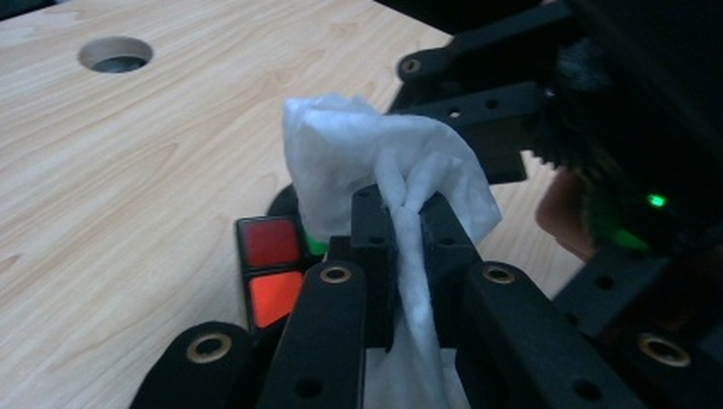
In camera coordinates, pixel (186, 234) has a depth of 20 cm.
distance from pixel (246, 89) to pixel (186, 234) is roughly 13 cm
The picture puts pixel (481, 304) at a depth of 6 cm.
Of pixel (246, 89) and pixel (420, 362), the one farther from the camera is pixel (246, 89).
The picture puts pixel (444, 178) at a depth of 9 cm.
